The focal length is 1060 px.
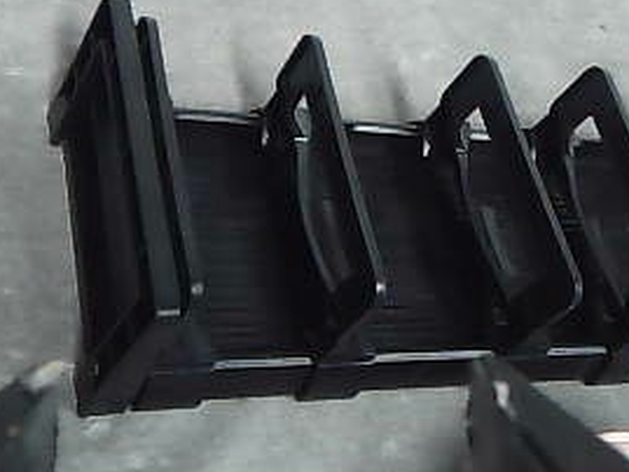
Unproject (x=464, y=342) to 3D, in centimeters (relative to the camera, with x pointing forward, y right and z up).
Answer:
(42.8, 5.9, -4.2)

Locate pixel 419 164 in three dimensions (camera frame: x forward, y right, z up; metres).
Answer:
(0.463, 0.046, 0.031)

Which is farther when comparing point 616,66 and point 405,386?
point 616,66

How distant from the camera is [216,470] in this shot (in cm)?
37.1

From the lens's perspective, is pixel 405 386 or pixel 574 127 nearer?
pixel 405 386

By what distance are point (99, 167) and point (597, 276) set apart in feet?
0.717

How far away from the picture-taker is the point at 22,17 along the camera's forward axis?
0.424m

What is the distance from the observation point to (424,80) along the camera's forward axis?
1.682 ft

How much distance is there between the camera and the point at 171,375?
0.356m

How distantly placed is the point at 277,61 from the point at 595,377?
192 mm

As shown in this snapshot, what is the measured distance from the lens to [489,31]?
21.77 inches

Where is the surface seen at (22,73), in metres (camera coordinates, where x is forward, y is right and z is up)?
(0.411, -0.116, 0.064)

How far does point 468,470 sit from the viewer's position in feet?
1.369

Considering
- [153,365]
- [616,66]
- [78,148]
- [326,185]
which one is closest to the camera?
[153,365]

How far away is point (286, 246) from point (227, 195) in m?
0.031

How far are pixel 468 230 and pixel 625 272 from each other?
2.96 inches

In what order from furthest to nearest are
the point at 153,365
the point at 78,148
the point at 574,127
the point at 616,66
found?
the point at 616,66 → the point at 574,127 → the point at 78,148 → the point at 153,365

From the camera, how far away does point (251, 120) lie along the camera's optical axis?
1.456ft

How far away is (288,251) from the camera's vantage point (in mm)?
423

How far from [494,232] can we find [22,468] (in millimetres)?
341

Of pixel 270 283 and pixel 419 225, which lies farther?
pixel 419 225

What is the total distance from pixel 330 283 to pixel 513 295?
81mm

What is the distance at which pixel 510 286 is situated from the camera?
41.9 cm
